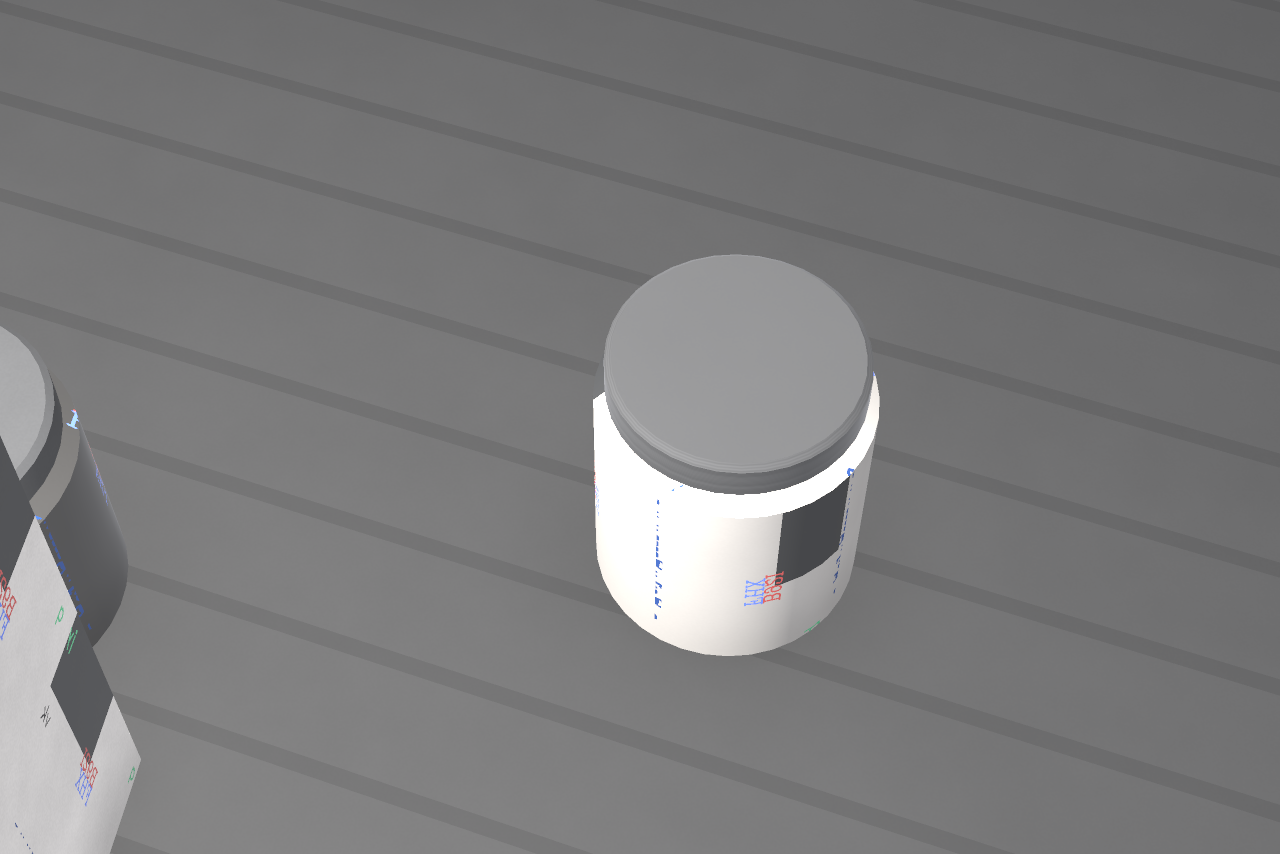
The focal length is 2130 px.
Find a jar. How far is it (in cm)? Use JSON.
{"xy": [732, 452], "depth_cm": 58.5}
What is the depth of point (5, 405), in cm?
60.3
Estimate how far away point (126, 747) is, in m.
0.63
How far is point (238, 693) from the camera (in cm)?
66.2
